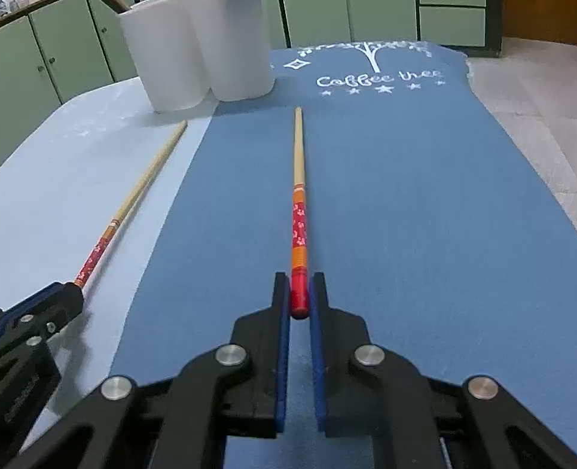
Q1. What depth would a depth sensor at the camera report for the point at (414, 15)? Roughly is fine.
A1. 5 feet

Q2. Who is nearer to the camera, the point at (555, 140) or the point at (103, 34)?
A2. the point at (555, 140)

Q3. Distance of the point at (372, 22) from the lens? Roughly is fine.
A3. 5 feet

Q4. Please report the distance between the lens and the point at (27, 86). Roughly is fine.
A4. 4 feet

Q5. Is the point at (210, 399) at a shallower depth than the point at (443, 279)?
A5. yes

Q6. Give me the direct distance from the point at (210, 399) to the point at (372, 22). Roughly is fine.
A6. 7 feet

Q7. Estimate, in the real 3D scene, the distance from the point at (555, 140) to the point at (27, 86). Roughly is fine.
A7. 7 feet

